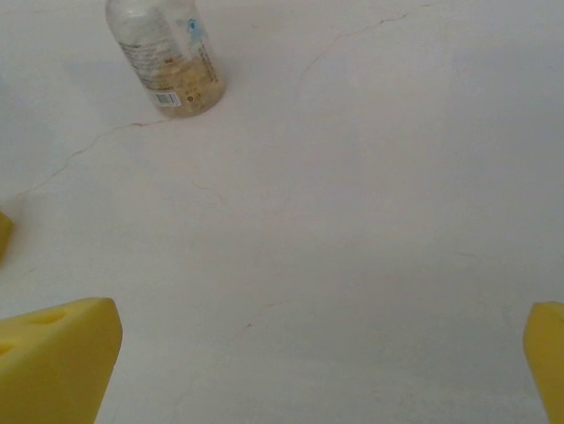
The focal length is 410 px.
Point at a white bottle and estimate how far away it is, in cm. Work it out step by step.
Position in the image: (154, 22)
Edges: (121, 46), (196, 8)
Size in the image = √((196 - 121)² + (46 - 8)²) = 84 px
Physical size ≈ 4.8 cm
Distance = focal length × physical size / size in the image = 410 × 4.8 / 84 = 23.4 cm
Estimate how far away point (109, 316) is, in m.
0.091
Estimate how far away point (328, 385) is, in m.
0.153
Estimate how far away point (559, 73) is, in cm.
24.2
